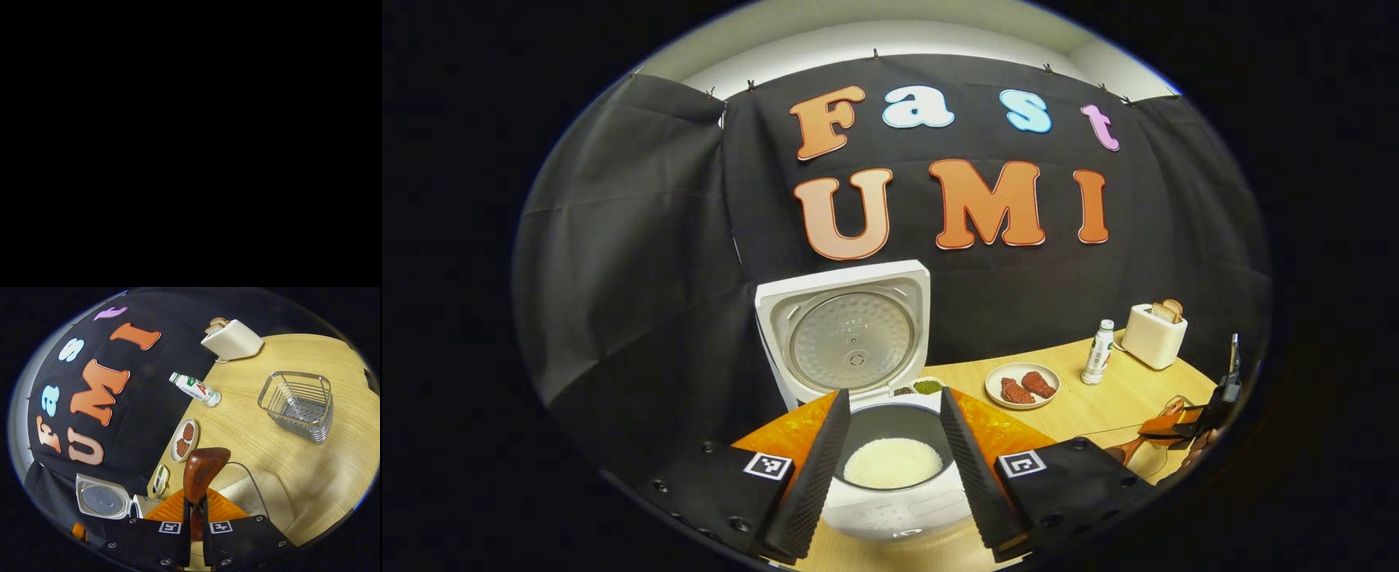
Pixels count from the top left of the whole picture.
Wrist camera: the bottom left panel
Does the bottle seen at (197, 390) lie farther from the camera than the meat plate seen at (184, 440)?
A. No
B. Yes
A
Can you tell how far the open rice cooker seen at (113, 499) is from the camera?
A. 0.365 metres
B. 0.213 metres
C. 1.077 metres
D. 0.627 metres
A
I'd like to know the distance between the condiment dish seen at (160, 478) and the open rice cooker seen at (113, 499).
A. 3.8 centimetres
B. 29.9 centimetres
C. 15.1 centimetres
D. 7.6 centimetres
B
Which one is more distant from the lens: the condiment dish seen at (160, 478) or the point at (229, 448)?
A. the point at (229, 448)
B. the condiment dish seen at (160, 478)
B
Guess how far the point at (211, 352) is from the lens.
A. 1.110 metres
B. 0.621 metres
B
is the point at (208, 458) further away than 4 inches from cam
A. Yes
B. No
B
